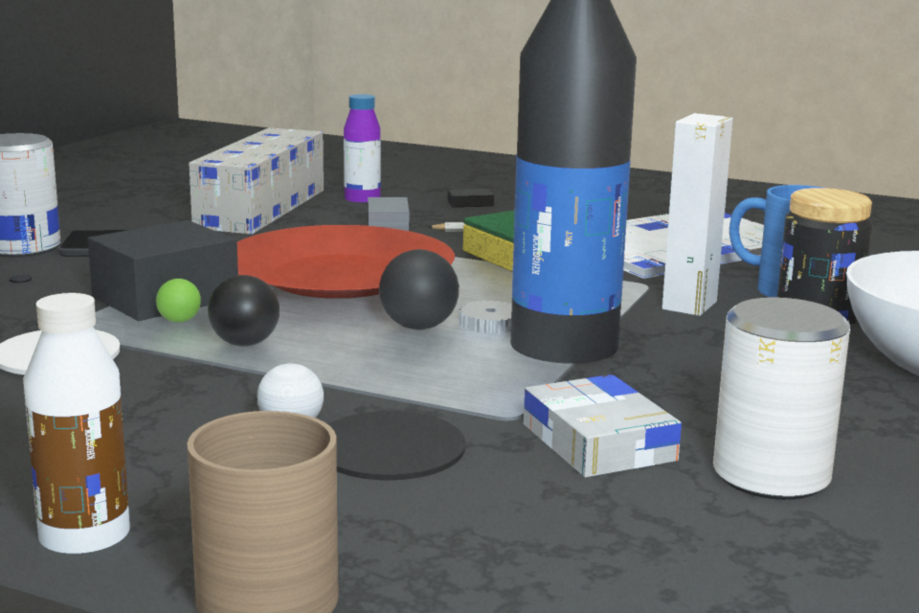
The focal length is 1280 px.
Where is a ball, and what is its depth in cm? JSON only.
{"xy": [243, 310], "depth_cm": 98.8}
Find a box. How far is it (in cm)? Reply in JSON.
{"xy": [257, 179], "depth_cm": 134.4}
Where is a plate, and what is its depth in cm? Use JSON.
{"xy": [329, 258], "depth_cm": 124.6}
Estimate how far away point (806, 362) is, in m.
0.757
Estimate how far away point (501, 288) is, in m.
1.177
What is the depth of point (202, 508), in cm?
62.6
